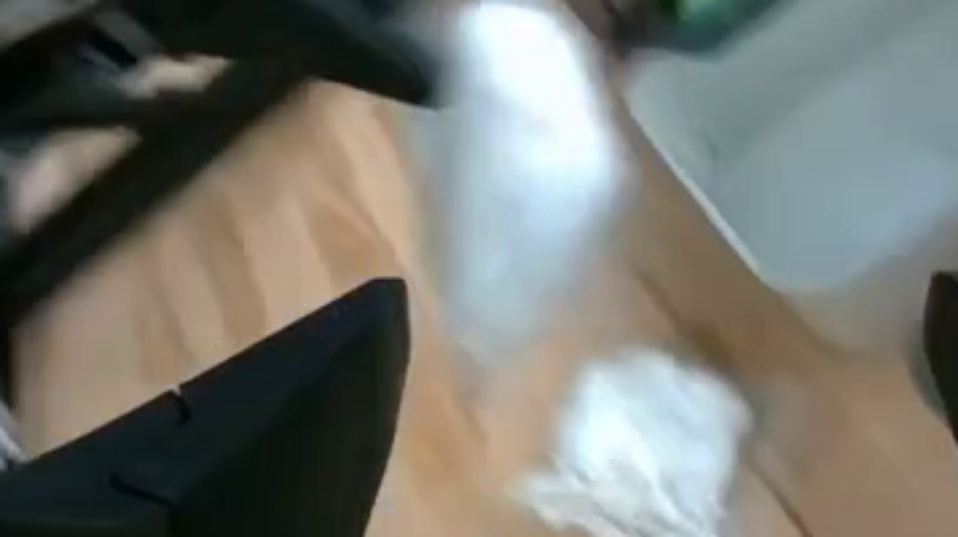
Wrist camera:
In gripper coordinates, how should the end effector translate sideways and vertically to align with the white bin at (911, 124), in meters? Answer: 0.126 m right and 0.061 m down
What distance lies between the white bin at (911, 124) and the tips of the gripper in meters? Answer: Approximately 0.313 m
